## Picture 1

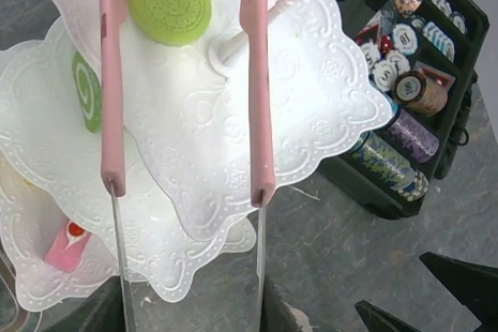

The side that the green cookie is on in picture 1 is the left.
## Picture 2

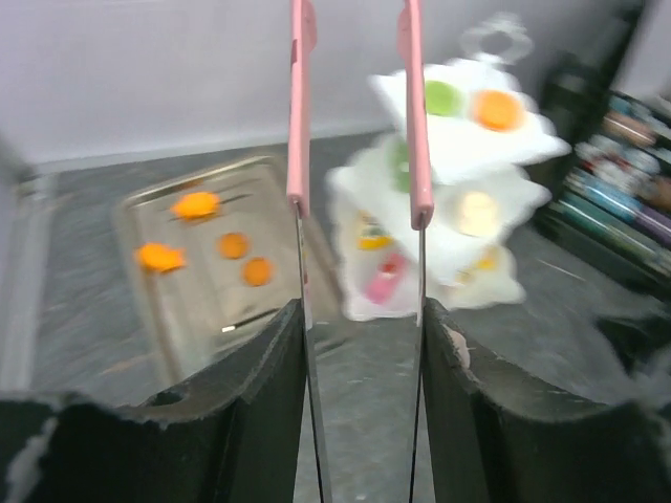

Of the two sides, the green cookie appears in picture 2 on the right.
